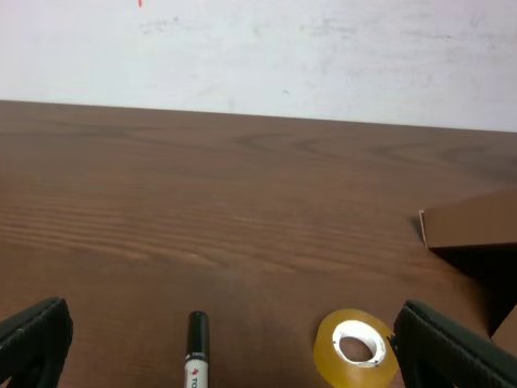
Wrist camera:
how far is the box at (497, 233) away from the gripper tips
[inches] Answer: about 9.9in
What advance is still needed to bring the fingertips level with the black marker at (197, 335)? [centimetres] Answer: about 10.6cm
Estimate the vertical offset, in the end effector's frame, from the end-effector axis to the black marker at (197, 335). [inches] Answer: 4.9in down
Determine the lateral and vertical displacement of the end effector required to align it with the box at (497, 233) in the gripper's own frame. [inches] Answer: 7.7in right and 2.5in down
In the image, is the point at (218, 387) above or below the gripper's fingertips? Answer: below
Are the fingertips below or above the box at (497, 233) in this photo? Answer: below
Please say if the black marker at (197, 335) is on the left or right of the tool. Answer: left
